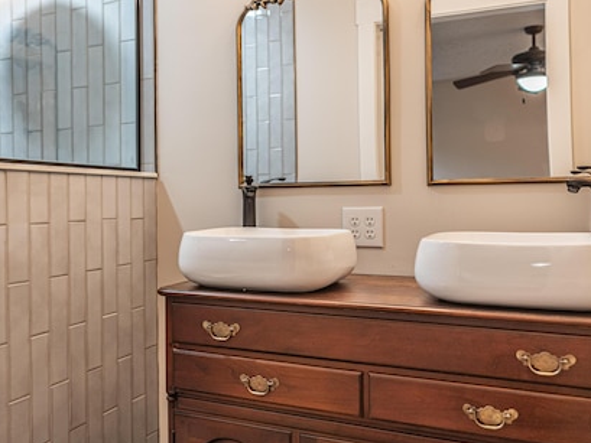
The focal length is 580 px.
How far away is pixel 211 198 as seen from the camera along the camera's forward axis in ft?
6.59

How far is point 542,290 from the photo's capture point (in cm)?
128

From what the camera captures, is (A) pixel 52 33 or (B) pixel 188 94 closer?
(A) pixel 52 33

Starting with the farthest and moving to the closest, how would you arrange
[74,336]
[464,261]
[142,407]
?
[142,407] → [74,336] → [464,261]

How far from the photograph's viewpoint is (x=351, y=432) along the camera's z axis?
1.43m

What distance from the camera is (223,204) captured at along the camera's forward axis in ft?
6.55

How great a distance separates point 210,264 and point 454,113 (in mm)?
818

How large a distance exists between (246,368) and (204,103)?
0.96 metres

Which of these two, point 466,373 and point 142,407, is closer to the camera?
point 466,373

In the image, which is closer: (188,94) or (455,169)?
(455,169)

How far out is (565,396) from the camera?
1275 millimetres

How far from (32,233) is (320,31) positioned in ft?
3.49

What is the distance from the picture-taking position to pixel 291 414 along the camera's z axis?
148 centimetres

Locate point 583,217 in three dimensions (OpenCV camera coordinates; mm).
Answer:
(752, -15, 1635)

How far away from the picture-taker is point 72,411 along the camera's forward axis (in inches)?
65.8

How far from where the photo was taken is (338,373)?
143 cm

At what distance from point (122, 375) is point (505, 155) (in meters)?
1.35

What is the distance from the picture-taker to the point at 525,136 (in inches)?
65.2

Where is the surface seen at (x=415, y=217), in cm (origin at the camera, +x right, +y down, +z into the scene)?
(35, -1, 178)

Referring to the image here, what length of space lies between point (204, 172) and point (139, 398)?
813mm

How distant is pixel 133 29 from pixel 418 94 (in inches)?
41.0

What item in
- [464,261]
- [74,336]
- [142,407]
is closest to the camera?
[464,261]

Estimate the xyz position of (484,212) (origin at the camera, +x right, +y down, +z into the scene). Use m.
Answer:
(0.53, -0.03, 1.71)
